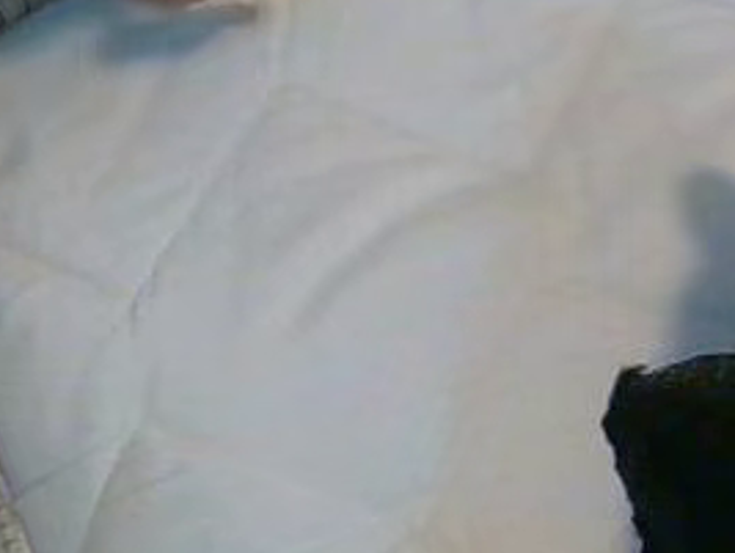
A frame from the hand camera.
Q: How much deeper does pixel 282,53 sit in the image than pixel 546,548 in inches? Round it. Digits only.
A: 3
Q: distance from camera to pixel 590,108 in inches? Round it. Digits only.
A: 14
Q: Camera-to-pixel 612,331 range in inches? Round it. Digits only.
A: 12
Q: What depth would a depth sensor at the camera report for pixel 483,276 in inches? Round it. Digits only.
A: 13
